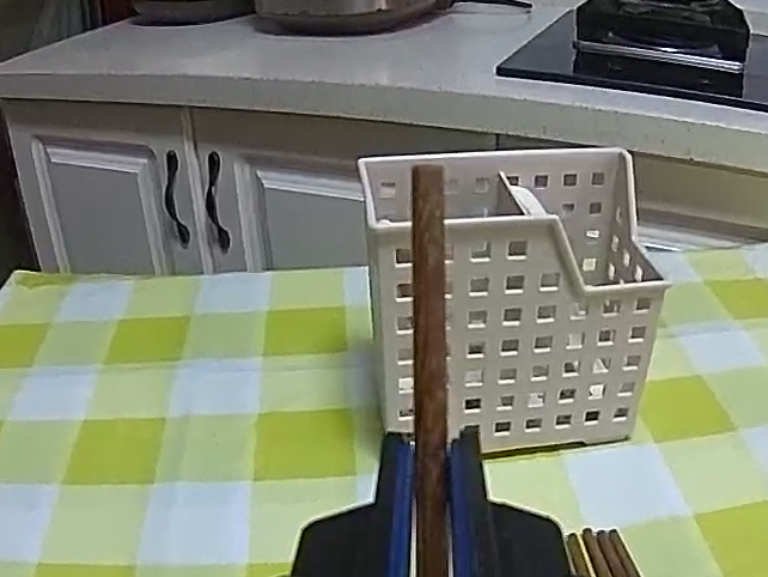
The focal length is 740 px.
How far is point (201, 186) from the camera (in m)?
0.892
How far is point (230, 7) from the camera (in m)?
1.085
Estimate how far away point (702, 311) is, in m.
0.528
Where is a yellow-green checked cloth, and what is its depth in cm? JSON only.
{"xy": [119, 457], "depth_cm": 38.9}
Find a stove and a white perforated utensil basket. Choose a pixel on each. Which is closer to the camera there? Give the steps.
Stove: at (637, 41), depth ≈ 83.4 cm
White perforated utensil basket: at (556, 290), depth ≈ 34.3 cm
Compare the depths: 34.3 < 83.4
Closer to the camera: white perforated utensil basket
